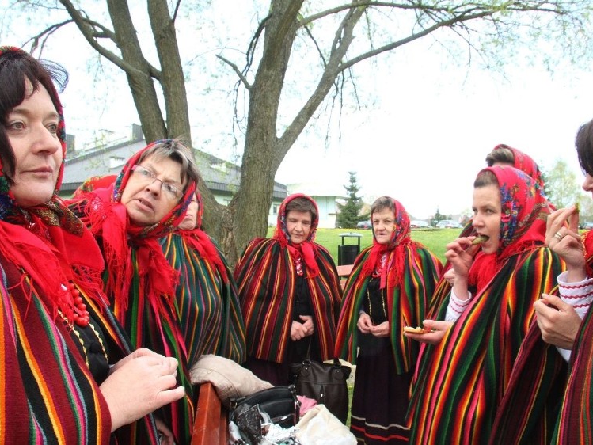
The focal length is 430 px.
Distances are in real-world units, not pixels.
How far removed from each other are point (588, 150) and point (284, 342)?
8.56 feet

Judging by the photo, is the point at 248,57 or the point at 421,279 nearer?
the point at 421,279

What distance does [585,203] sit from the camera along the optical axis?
95.7 ft

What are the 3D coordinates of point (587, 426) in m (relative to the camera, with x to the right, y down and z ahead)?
(0.82, 0.57, 1.19)

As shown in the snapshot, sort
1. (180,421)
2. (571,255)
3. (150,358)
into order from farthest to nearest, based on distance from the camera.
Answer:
(180,421), (571,255), (150,358)

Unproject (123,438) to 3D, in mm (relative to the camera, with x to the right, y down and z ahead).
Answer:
(-563, 702, 1420)

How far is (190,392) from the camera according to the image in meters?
2.04

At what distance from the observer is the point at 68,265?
1323 millimetres

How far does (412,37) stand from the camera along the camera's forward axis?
6.77 metres

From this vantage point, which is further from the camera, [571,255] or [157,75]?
[157,75]

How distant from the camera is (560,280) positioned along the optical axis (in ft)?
5.12

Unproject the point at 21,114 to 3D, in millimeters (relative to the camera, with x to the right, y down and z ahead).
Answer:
(-683, -269, 1094)

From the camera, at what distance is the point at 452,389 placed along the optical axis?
193 centimetres

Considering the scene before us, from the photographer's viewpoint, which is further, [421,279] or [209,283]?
[421,279]

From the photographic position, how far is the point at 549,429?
1611 mm

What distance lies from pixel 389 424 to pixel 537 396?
76.0 inches

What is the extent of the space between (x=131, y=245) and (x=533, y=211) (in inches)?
76.2

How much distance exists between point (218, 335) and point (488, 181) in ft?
5.90

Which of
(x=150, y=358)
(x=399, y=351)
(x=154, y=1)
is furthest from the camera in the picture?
(x=154, y=1)

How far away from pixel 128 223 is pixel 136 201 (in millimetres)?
105

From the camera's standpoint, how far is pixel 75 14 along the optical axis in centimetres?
525

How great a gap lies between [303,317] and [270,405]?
60.5 inches

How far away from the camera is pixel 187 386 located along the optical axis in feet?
6.61
